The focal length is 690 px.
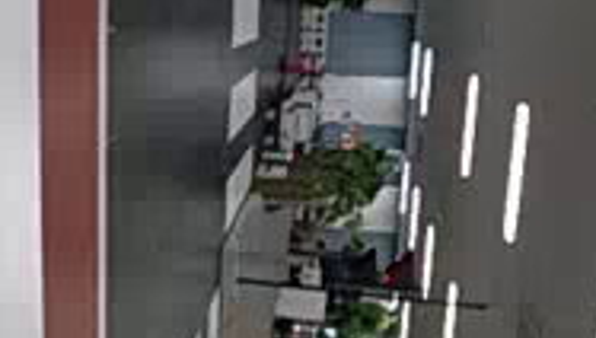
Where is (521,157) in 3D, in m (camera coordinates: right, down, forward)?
(1.926, -0.111, 6.351)

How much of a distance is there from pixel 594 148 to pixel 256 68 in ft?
14.459

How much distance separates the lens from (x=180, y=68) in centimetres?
451.6

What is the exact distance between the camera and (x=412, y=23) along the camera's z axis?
10.448 meters

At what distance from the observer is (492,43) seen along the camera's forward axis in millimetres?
7708

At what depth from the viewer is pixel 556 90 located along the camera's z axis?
5603 millimetres

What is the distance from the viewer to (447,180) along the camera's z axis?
376.61 inches

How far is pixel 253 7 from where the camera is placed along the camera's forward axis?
311.45 inches

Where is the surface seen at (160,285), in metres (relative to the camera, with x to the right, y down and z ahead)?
(-0.884, 0.739, 4.389)

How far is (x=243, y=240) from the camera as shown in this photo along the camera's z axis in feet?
26.209

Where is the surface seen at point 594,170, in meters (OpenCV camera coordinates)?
(1.909, -0.001, 4.780)

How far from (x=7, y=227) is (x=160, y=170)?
3725 mm

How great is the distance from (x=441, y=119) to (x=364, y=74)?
1.535 m

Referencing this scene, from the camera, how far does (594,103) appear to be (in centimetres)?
481.8

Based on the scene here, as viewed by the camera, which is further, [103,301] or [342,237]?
[342,237]

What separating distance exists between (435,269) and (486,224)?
203.4cm

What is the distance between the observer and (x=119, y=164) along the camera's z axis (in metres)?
3.354

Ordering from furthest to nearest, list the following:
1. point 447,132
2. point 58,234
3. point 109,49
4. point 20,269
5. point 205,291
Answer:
1. point 447,132
2. point 205,291
3. point 109,49
4. point 58,234
5. point 20,269

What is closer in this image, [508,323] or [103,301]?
[103,301]

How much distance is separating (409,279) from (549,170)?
392.7cm

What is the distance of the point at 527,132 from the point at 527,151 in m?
0.167

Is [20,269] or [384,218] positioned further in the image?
[384,218]

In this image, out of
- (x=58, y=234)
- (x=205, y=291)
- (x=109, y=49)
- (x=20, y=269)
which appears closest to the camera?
(x=20, y=269)
